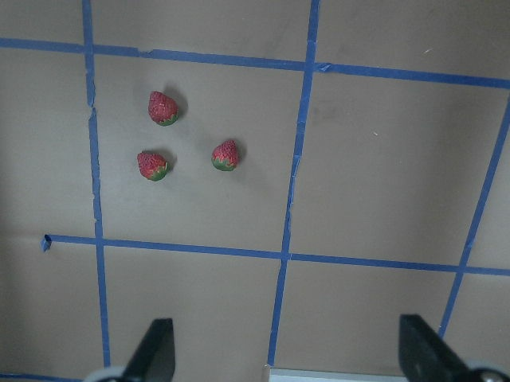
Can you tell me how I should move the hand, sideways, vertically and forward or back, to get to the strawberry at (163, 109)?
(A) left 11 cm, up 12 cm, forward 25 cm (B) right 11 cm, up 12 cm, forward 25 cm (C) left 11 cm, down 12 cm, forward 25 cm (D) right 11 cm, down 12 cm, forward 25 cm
A
